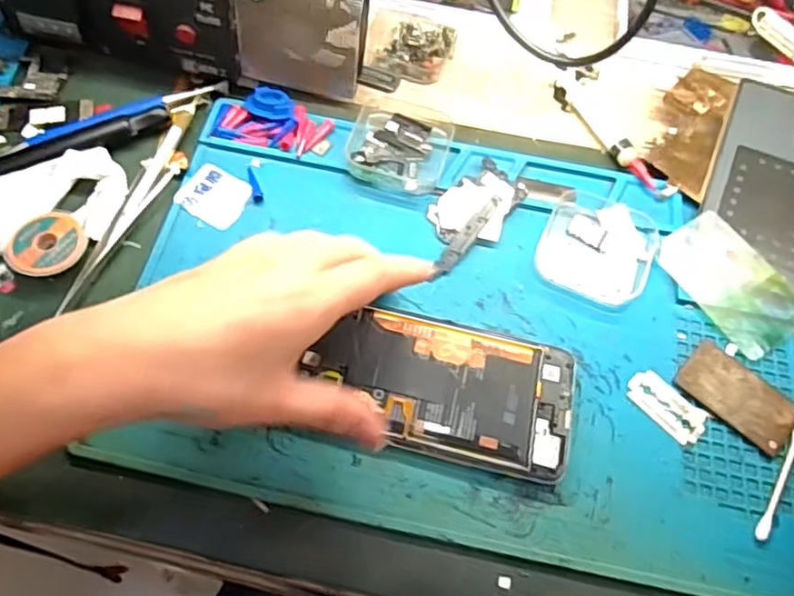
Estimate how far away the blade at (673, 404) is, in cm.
35.7
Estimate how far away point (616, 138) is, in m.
0.442
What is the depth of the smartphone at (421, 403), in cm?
35.3
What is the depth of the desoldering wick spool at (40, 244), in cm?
38.2
